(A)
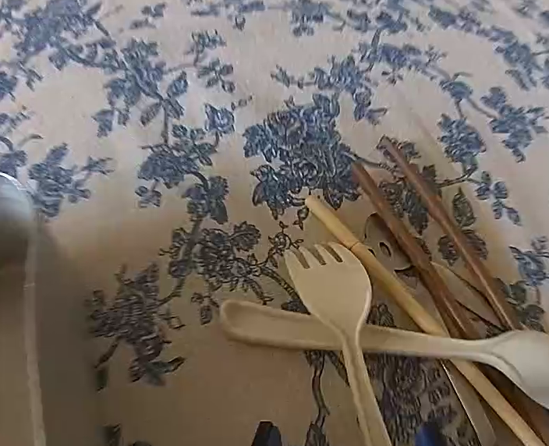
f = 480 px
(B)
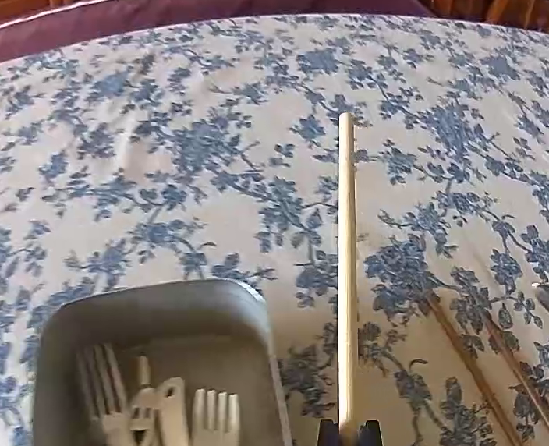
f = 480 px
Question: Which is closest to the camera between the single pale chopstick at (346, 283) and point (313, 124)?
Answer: the single pale chopstick at (346, 283)

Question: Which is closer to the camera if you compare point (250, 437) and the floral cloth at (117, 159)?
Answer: point (250, 437)

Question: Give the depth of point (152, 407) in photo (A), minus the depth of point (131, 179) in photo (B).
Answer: -236 mm

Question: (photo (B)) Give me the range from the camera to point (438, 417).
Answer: ~239 mm

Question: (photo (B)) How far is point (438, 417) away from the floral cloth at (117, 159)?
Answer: ~330 mm

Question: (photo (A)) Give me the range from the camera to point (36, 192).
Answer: ~198 mm

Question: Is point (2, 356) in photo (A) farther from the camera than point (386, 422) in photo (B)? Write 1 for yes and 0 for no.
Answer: 0

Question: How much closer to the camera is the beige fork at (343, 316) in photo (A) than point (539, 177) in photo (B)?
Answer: 242 mm

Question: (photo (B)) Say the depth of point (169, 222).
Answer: ~350 mm

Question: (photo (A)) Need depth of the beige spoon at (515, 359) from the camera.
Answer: ~140 mm

